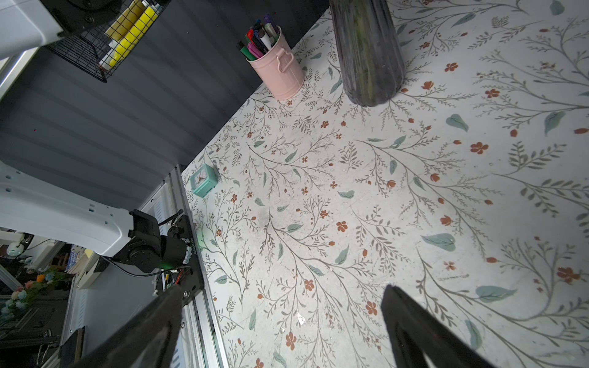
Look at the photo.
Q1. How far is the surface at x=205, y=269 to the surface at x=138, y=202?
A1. 422 mm.

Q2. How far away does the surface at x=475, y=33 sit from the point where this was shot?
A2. 328 mm.

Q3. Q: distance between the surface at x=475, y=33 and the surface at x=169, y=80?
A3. 645 mm.

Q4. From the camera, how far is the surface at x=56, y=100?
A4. 460 mm.

